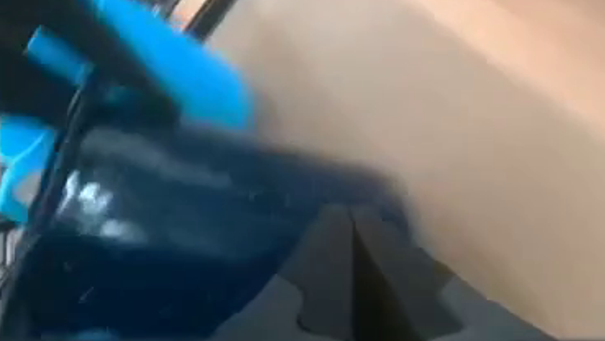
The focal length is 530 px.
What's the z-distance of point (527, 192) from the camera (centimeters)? It's about 31.6 cm away.
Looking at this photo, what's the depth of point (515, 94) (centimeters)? Roughly 34.4 cm.
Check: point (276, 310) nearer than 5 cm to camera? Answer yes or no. No
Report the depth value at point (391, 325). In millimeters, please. Somewhere near 71 mm.
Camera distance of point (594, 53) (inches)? Maybe 12.4 in.
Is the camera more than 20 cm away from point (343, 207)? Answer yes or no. No
